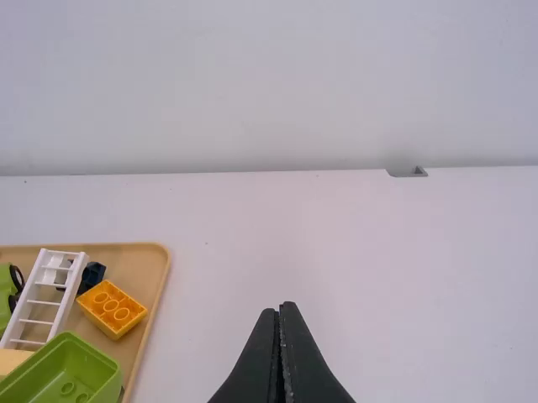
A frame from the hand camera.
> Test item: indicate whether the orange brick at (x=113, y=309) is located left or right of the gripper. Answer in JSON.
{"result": "left"}
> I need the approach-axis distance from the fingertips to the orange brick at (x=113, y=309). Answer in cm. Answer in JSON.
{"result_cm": 15.1}
